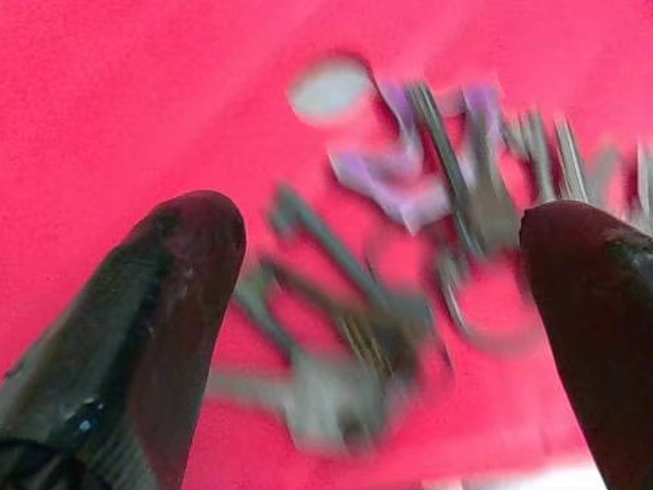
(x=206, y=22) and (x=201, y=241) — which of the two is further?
(x=206, y=22)

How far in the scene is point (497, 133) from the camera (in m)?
0.163

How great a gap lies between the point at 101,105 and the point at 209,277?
12.5 cm

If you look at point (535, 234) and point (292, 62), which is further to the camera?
point (292, 62)

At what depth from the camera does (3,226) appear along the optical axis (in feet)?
0.548

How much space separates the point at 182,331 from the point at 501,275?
103mm

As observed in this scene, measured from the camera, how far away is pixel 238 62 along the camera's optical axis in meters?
0.181

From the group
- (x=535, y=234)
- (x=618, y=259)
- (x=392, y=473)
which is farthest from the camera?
(x=392, y=473)

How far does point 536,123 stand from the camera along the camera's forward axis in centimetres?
16.2

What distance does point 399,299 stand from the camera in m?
0.146

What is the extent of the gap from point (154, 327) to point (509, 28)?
161 millimetres

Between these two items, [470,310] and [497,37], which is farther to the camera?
[497,37]

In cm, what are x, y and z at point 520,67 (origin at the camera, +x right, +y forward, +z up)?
(6.3, 17.0, 5.7)

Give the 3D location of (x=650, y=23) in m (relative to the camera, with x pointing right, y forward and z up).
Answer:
(0.109, 0.173, 0.074)

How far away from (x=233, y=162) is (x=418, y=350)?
79 millimetres

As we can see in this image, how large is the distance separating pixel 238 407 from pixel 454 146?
3.79 inches

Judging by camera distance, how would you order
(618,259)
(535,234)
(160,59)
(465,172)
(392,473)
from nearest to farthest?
(618,259)
(535,234)
(392,473)
(465,172)
(160,59)

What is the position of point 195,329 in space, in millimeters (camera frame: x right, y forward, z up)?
(-18, 75, -11)

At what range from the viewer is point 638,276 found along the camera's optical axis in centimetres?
6.5

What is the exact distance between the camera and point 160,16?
192 millimetres

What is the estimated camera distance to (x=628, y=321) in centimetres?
6.5

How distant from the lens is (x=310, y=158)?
0.546 feet
